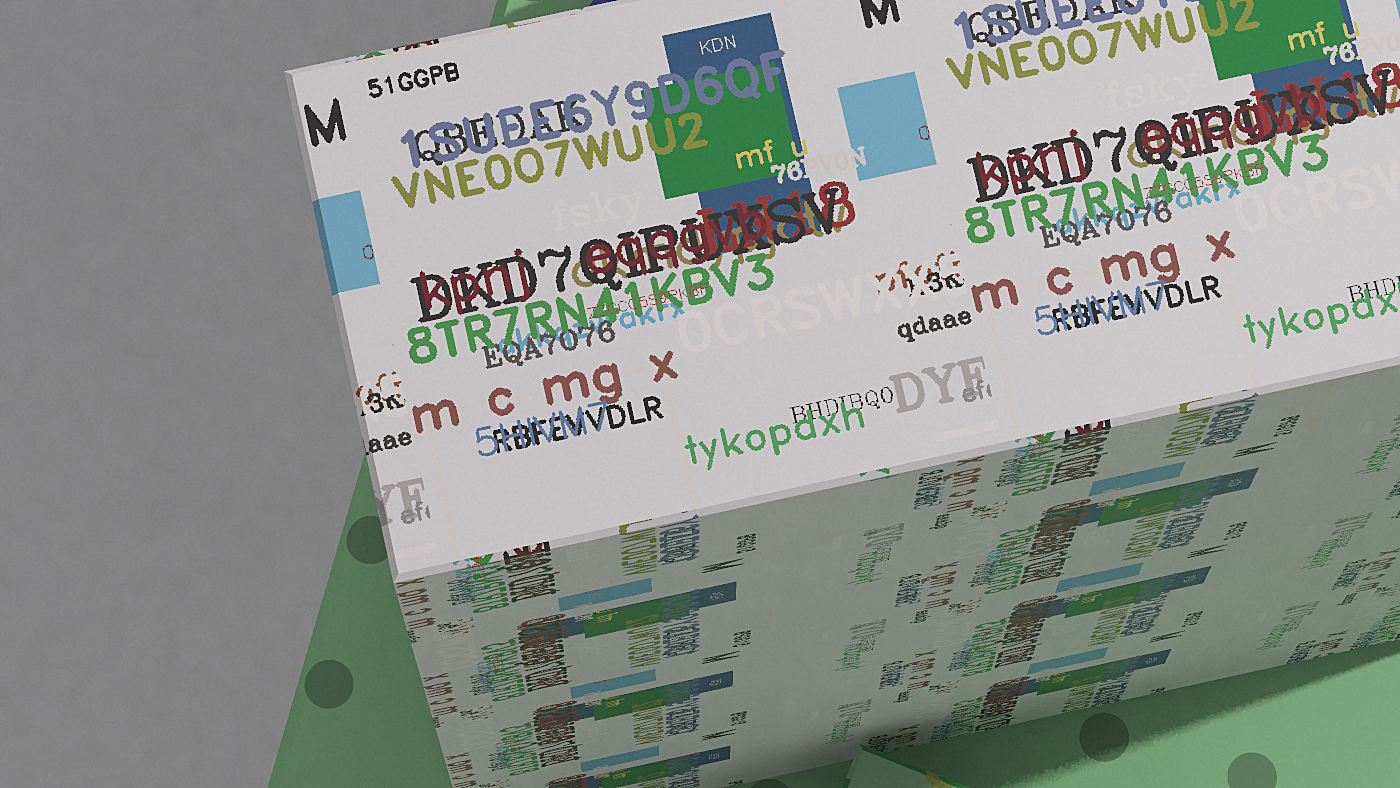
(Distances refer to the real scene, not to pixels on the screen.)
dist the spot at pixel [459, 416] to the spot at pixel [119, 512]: 116 cm
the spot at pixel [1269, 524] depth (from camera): 74 cm
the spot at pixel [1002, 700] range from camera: 84 cm
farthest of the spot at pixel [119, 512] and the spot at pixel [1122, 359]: the spot at pixel [119, 512]
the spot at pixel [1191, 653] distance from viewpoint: 83 cm
